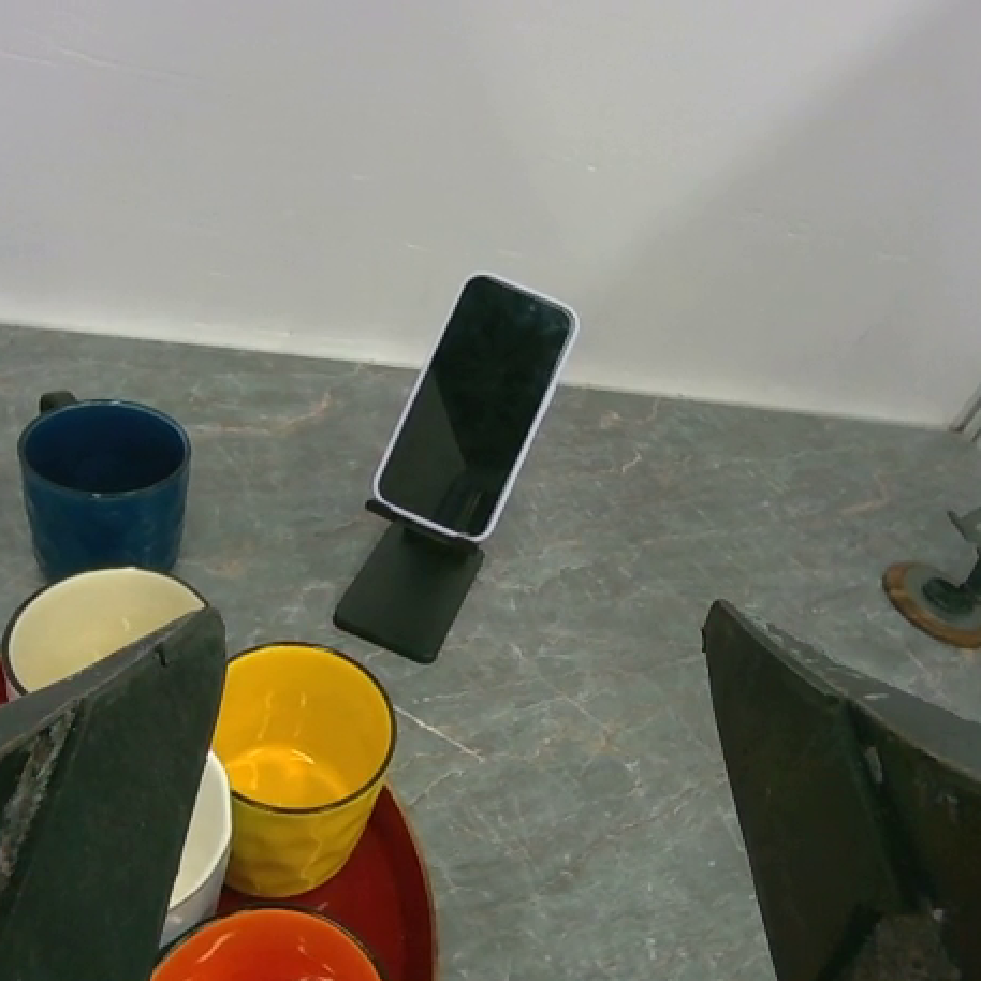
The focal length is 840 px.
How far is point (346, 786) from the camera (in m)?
0.423
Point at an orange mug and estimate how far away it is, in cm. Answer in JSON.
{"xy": [269, 967], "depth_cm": 31.3}
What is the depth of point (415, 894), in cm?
39.0
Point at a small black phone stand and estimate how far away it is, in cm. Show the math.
Pixel: (402, 602)
Endpoints: (361, 567), (458, 608)
Apparent size = √((458 − 361)² + (608 − 567)²) = 105 px
Actual size ≈ 6.9 cm
Distance = focal length × actual size / apparent size = 840 × 6.9 / 105 = 55.2 cm
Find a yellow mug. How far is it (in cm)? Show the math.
Pixel: (305, 720)
Endpoints: (304, 645), (304, 891)
Apparent size = 891 − 645 = 246 px
Actual size ≈ 11.1 cm
Distance = focal length × actual size / apparent size = 840 × 11.1 / 246 = 37.9 cm
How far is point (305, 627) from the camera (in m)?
0.516
